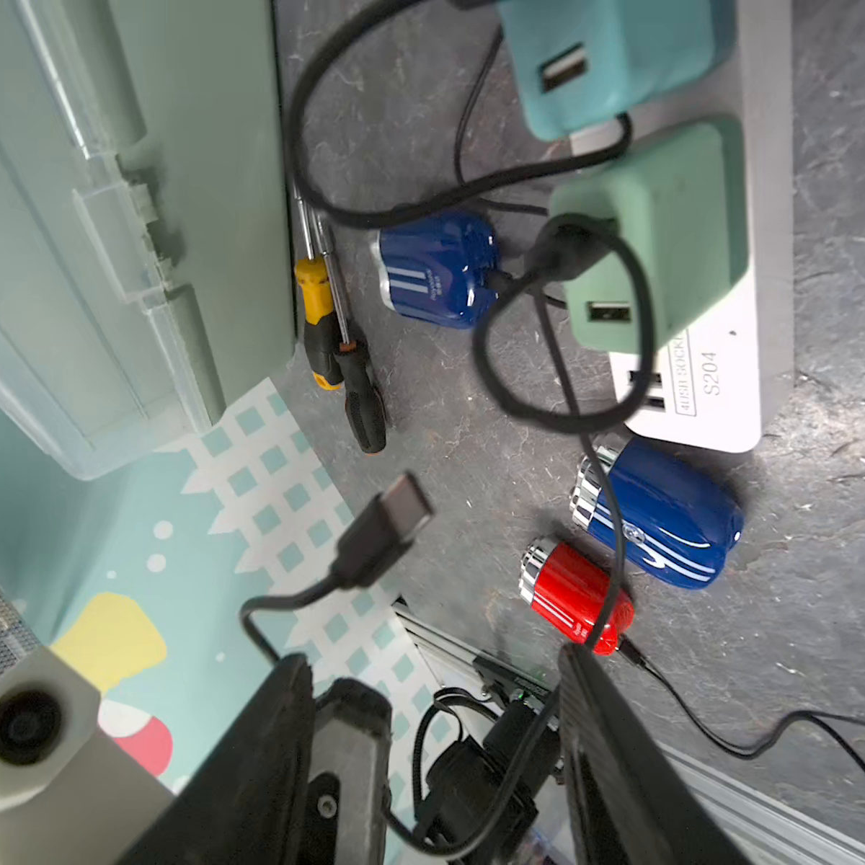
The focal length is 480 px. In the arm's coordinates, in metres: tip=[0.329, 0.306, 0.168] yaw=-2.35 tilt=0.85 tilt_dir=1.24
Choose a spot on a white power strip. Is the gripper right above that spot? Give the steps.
White power strip: pixel (724, 367)
Where the gripper would land: (715, 381)
Offset right in the image ≈ 0.001 m
Offset up in the image ≈ 0.005 m
Image right, in the arm's axes = (cos(yaw), sin(yaw)) = (cos(-2.35), sin(-2.35)) = (-0.703, -0.711)
Image up, in the arm's axes = (-sin(yaw), cos(yaw)) = (0.711, -0.703)
Move = offset right × image right + offset up × image up = 0.001 × (-0.703, -0.711) + 0.005 × (0.711, -0.703) = (0.003, -0.004) m
New position = tip + move = (0.329, 0.306) + (0.003, -0.004) = (0.332, 0.302) m
Length of the move = √(0.003² + (-0.004)²) = 0.005 m
Lined up (within 0.02 m)? 0.005 < 0.02, so yes
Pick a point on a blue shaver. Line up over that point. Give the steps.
Blue shaver: pixel (435, 256)
Where the gripper would land: (715, 381)
Offset right in the image ≈ -0.129 m
Offset up in the image ≈ -0.009 m, after correcting for the viewing angle (in raw pixels, the point is above the landing spot)
Image right, in the arm's axes = (cos(yaw), sin(yaw)) = (cos(-2.35), sin(-2.35)) = (-0.703, -0.711)
Image up, in the arm's axes = (-sin(yaw), cos(yaw)) = (0.711, -0.703)
Move = offset right × image right + offset up × image up = -0.129 × (-0.703, -0.711) + (-0.009) × (0.711, -0.703) = (0.084, 0.098) m
New position = tip + move = (0.329, 0.306) + (0.084, 0.098) = (0.413, 0.404) m
Length of the move = √(0.084² + 0.098²) = 0.129 m
Already lined up (within 0.02 m)? 0.129 ≥ 0.02, so no
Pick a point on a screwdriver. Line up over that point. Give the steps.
Screwdriver: pixel (353, 358)
Where the gripper would land: (715, 381)
Offset right in the image ≈ -0.233 m
Offset up in the image ≈ -0.133 m, after correcting for the viewing angle (in raw pixels, the point is above the landing spot)
Image right, in the arm's axes = (cos(yaw), sin(yaw)) = (cos(-2.35), sin(-2.35)) = (-0.703, -0.711)
Image up, in the arm's axes = (-sin(yaw), cos(yaw)) = (0.711, -0.703)
Move = offset right × image right + offset up × image up = -0.233 × (-0.703, -0.711) + (-0.133) × (0.711, -0.703) = (0.069, 0.259) m
New position = tip + move = (0.329, 0.306) + (0.069, 0.259) = (0.398, 0.565) m
Length of the move = √(0.069² + 0.259²) = 0.268 m
Already lined up (within 0.02 m)? 0.268 ≥ 0.02, so no
